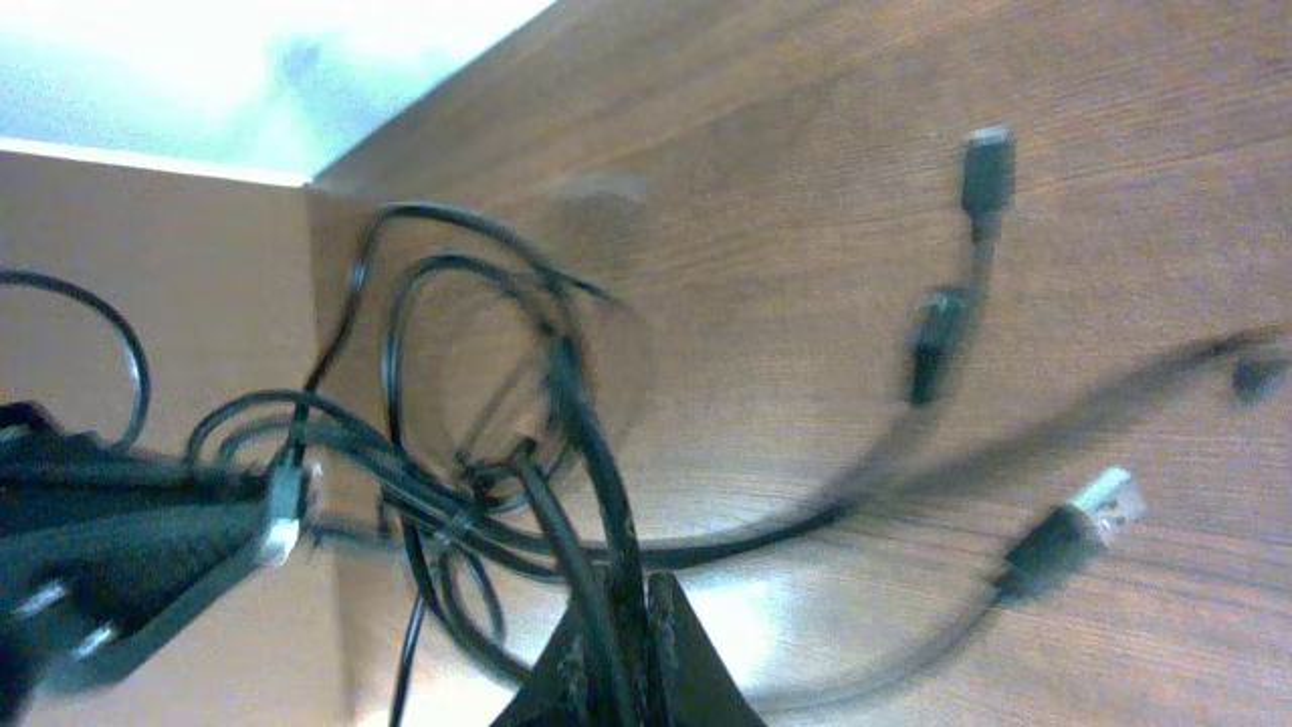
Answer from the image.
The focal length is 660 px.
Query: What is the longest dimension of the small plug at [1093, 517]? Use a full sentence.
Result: The longest side of the small plug at [1093, 517] is approximately 8.2 cm.
